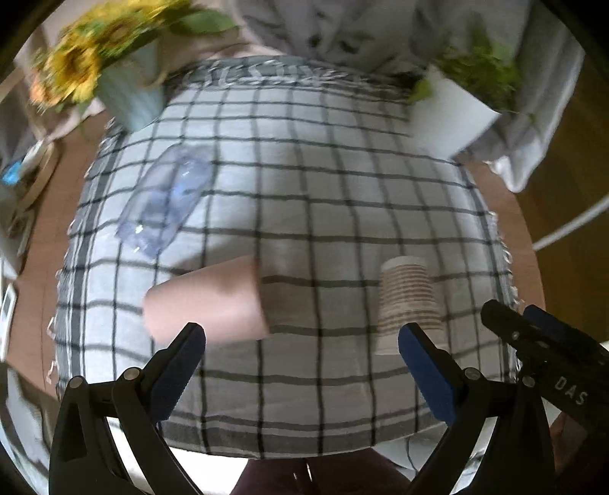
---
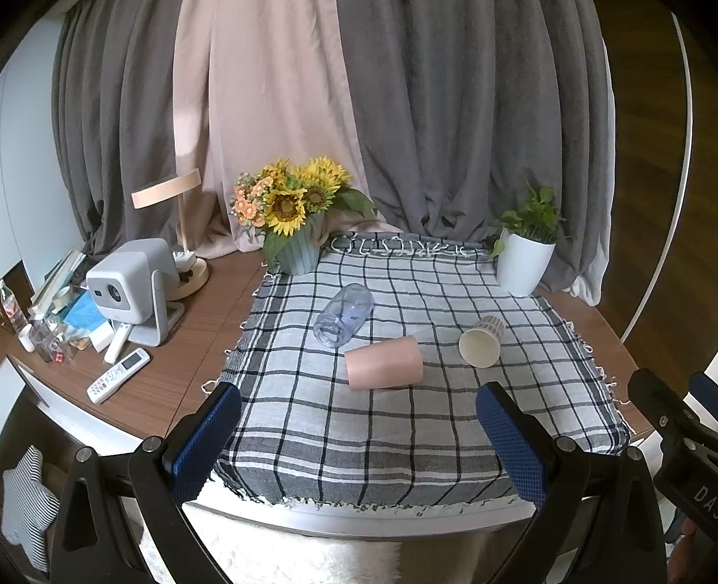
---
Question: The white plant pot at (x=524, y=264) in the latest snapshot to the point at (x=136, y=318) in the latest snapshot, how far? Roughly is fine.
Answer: ~83cm

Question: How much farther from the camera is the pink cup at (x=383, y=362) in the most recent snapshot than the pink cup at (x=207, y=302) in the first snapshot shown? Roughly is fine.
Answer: 23cm

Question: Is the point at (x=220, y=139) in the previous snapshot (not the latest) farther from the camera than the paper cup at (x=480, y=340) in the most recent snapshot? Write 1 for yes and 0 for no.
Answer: 0

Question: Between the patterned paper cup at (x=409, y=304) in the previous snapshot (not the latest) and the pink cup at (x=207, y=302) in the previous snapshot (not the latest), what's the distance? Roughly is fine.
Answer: ~17cm

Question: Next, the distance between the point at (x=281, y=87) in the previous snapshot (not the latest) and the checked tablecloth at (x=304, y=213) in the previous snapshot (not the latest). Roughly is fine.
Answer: ~29cm

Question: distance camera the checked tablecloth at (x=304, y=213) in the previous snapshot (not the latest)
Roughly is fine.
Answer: ~28cm

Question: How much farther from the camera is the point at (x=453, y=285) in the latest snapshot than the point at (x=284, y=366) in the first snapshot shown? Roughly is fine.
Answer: 45cm

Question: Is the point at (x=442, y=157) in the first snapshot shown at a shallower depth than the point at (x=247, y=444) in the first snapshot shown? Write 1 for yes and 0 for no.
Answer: 0

